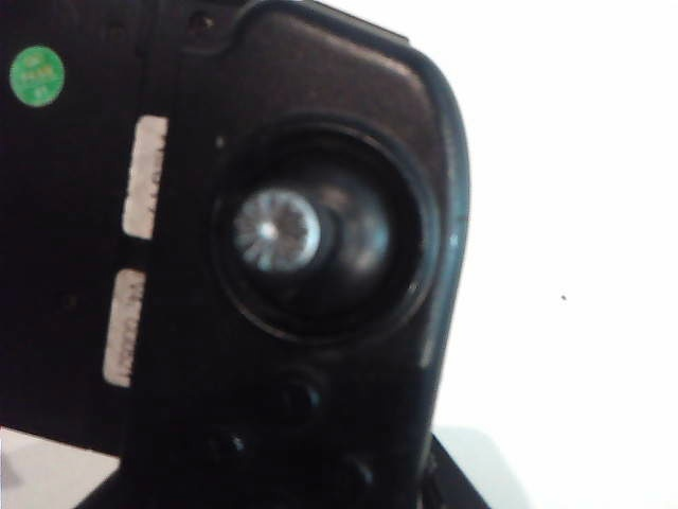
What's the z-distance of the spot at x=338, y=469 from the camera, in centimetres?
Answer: 7.3
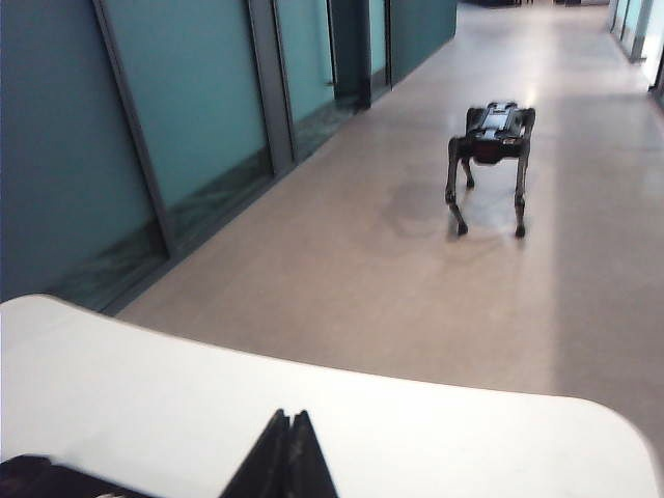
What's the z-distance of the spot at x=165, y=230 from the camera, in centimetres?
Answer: 189.7
